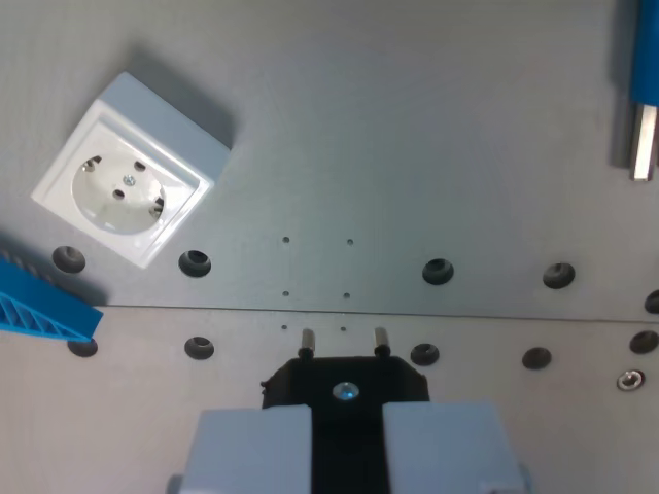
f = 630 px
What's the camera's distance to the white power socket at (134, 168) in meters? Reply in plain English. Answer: The white power socket at (134, 168) has a depth from the camera of 0.294 m.
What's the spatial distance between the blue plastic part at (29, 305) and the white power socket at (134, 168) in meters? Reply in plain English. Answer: The distance of the blue plastic part at (29, 305) from the white power socket at (134, 168) is about 0.102 m.
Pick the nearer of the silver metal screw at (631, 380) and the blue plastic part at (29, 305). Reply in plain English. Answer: Between the silver metal screw at (631, 380) and the blue plastic part at (29, 305), the lens is nearest to the blue plastic part.
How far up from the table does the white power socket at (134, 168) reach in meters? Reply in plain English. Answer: The white power socket at (134, 168) rises 0.050 m from the table.
